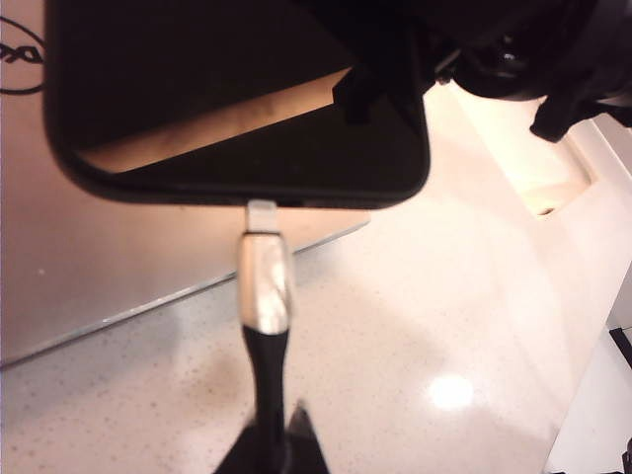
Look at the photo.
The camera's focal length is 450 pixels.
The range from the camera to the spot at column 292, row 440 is 8.2 cm.
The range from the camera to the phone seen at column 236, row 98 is 8.5 cm.
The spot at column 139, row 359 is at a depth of 17.3 cm.
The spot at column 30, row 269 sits 14.5 cm from the camera.
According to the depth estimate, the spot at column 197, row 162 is 7.9 cm from the camera.
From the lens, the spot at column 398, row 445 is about 23.3 cm away.
